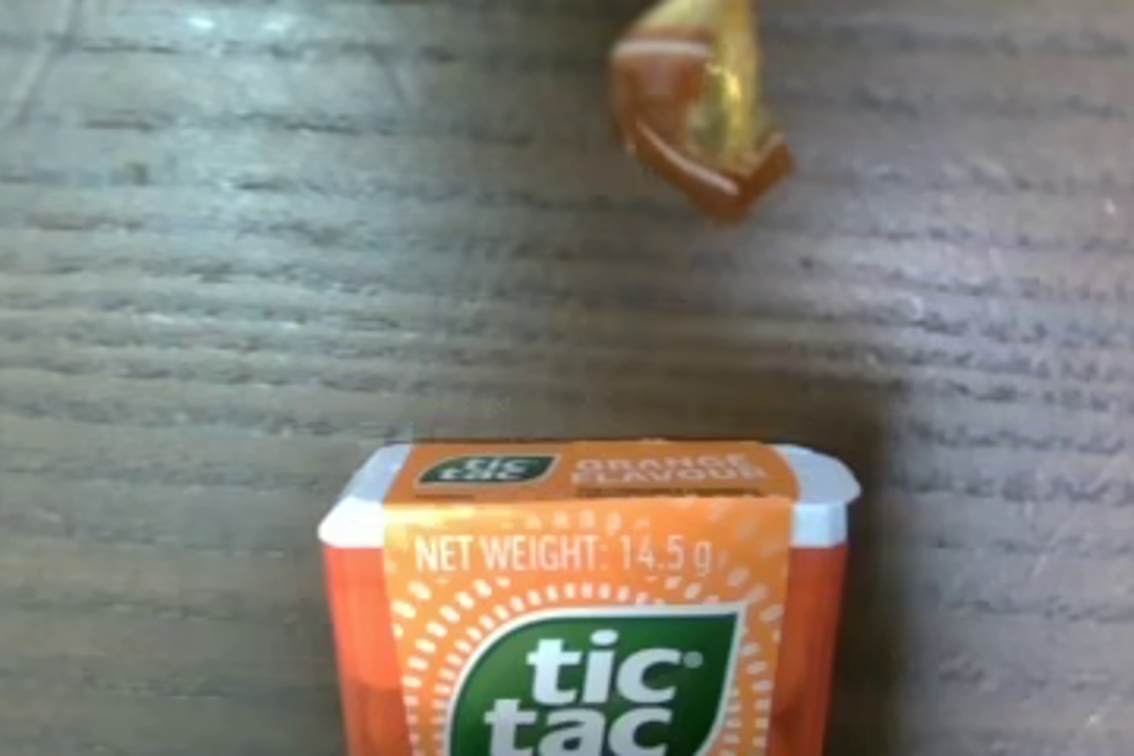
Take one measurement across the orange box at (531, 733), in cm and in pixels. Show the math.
Actual size ~ 3.5 cm
Endpoints: (348, 733), (823, 733)
Size in pixels = 823 - 348 = 475 px
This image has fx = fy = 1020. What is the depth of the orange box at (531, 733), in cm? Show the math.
Distance = focal length * actual size / size in pixels = 1020 * 3.5 / 475 = 7.5 cm
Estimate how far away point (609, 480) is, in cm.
7.4
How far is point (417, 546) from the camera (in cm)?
7.0
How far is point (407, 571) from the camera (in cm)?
7.1
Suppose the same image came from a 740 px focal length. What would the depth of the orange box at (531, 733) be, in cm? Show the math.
Distance = focal length * actual size / size in pixels = 740 * 3.5 / 475 = 5.5 cm
